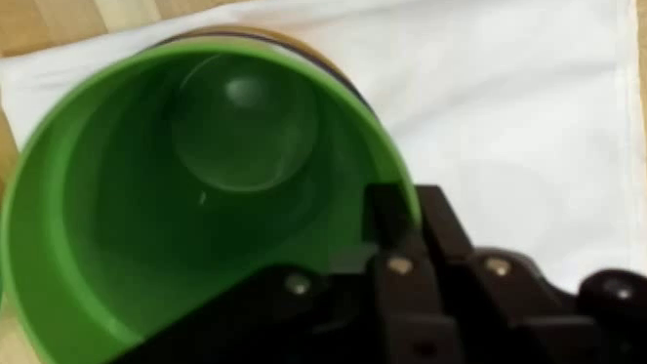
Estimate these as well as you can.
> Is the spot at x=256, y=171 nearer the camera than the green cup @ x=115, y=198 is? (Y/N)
N
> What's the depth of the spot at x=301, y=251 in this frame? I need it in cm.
23.0
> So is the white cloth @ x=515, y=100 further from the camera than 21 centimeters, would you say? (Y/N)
Y
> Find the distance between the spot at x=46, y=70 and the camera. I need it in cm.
33.6
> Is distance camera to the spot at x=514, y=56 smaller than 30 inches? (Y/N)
Y
